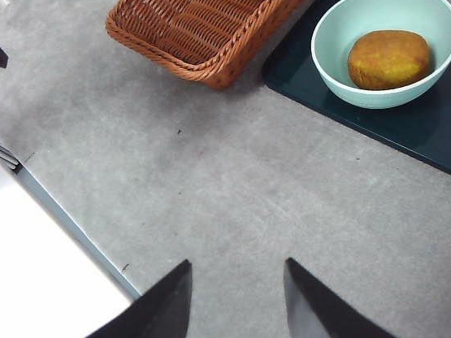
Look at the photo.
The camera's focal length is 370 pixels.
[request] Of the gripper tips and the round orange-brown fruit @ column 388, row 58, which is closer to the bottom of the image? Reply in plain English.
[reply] The gripper tips are closer to the bottom edge than the round orange-brown fruit @ column 388, row 58.
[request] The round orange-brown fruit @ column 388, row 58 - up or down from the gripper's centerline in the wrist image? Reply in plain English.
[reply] Head up to aim at the round orange-brown fruit @ column 388, row 58.
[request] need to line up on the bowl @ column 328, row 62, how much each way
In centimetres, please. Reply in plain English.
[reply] Move 8.8 centimeters right and 5.3 centimeters up.
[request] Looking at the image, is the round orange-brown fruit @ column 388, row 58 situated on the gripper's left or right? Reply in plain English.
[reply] Right, I think.
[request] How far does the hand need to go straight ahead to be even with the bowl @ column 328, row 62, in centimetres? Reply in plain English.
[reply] About 26.6 centimeters.
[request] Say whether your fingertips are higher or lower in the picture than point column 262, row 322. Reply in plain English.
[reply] In the picture, the fingertips appear higher than point column 262, row 322.
